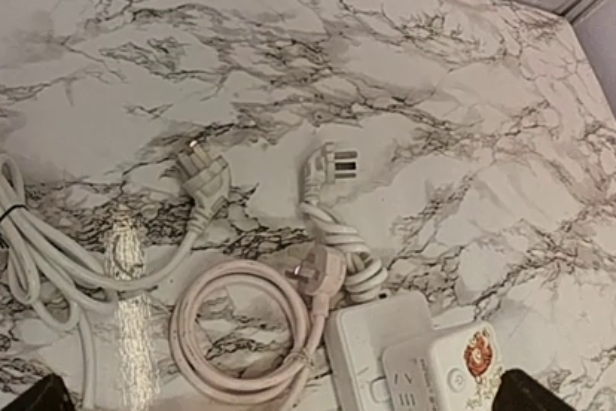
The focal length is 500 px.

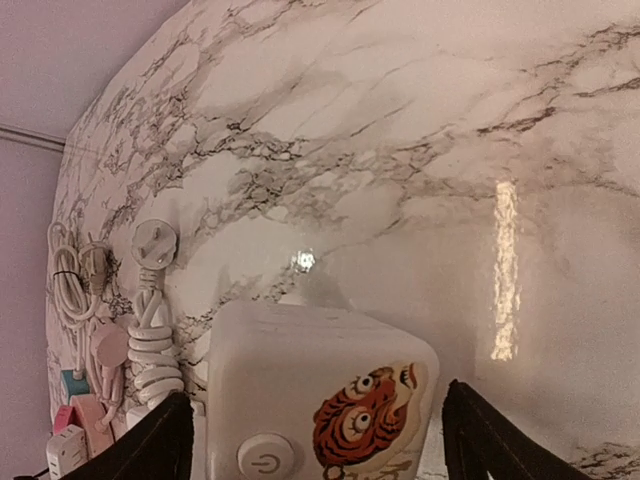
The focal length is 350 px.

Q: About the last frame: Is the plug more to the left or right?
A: left
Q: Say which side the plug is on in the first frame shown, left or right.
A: left
